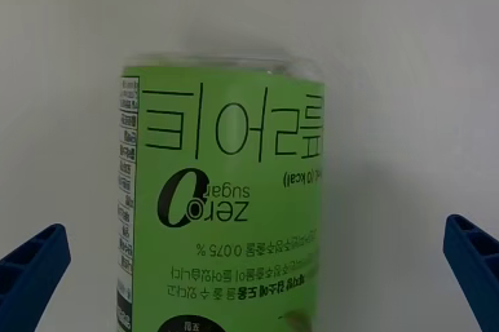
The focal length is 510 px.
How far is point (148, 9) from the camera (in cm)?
19.9
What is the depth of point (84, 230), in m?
0.201
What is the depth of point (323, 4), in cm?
19.0
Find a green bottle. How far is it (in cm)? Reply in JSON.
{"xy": [219, 282], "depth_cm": 13.4}
